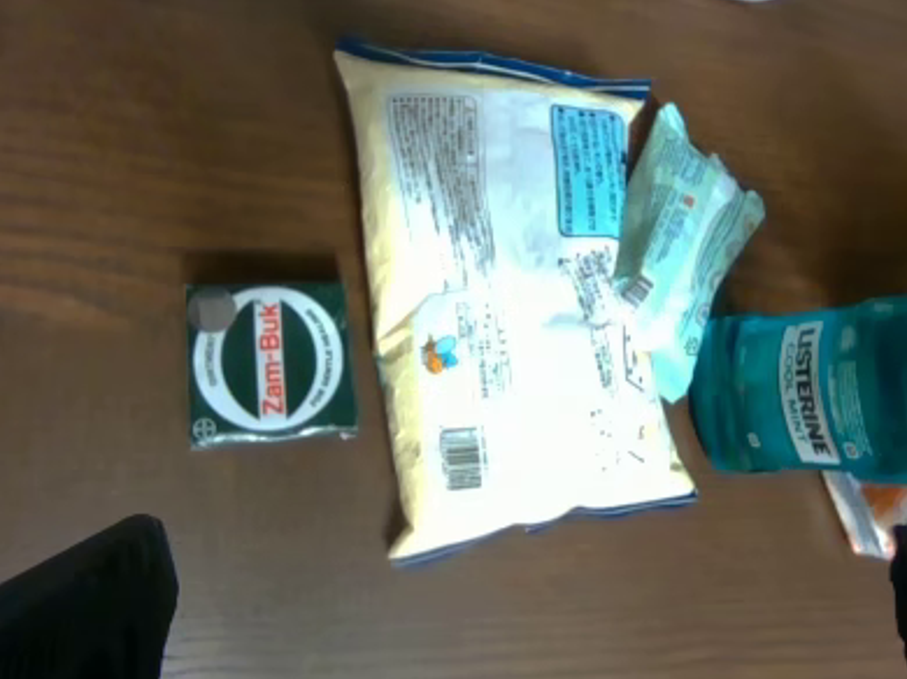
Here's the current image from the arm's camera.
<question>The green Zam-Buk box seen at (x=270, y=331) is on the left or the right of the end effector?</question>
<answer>Left.</answer>
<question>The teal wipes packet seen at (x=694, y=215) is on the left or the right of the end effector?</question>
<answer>Right.</answer>
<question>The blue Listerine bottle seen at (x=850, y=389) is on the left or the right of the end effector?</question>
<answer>Right.</answer>
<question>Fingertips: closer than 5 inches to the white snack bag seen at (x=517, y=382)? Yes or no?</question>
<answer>No.</answer>
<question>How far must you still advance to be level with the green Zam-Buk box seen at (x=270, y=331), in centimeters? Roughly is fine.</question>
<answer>Around 19 centimeters.</answer>
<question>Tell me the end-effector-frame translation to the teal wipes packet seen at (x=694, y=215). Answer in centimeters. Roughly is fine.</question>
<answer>8 centimeters right, then 5 centimeters down, then 27 centimeters forward.</answer>
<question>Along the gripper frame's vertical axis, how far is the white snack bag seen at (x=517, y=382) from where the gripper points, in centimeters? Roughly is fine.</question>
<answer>10 centimeters down.</answer>
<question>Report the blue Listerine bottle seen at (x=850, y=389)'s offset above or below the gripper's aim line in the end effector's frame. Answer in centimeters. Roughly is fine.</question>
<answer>9 centimeters down.</answer>
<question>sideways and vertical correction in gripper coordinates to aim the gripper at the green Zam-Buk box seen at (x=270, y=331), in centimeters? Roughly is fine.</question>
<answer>10 centimeters left, then 7 centimeters down.</answer>
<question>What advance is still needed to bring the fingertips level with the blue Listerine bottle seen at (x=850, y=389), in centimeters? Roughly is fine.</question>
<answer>Around 17 centimeters.</answer>
